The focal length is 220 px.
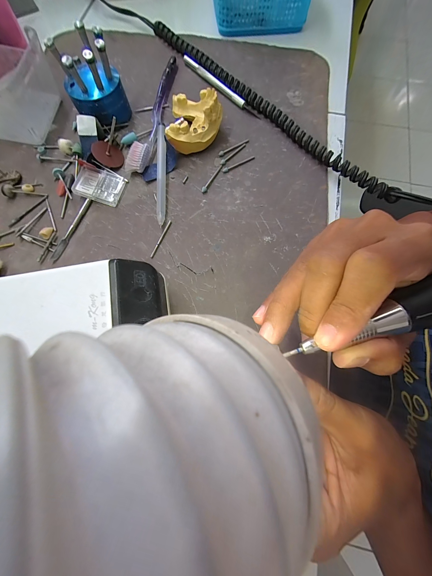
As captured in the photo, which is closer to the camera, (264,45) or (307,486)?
(307,486)

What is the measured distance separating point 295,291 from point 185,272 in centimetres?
11.8

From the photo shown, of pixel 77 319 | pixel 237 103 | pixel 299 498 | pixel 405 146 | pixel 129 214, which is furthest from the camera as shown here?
pixel 405 146

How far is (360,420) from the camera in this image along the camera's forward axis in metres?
0.113

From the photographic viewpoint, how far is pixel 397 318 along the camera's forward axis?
0.110 meters

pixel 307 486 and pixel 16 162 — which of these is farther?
pixel 16 162

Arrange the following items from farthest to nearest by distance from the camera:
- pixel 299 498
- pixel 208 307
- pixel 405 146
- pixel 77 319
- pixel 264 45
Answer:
pixel 405 146
pixel 264 45
pixel 208 307
pixel 77 319
pixel 299 498

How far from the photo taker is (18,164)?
250 millimetres

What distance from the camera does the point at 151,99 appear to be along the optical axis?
0.280m

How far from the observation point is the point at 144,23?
12.37 inches

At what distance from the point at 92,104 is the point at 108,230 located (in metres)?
0.138

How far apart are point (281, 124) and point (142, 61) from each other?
21.6 cm

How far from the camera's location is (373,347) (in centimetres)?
10.8

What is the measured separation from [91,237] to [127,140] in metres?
0.121

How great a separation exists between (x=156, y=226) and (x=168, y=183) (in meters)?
0.056

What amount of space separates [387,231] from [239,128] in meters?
0.228

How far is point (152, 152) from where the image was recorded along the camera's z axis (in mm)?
254

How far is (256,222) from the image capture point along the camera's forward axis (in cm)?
22.9

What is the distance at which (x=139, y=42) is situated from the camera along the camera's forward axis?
313 millimetres

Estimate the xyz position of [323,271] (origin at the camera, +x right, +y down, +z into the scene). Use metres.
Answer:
(0.053, -0.008, 0.107)

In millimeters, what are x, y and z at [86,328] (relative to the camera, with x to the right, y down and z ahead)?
(-78, 24, 132)

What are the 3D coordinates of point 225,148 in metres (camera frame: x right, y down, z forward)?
(0.011, -0.164, 0.258)

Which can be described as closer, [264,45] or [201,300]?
[201,300]
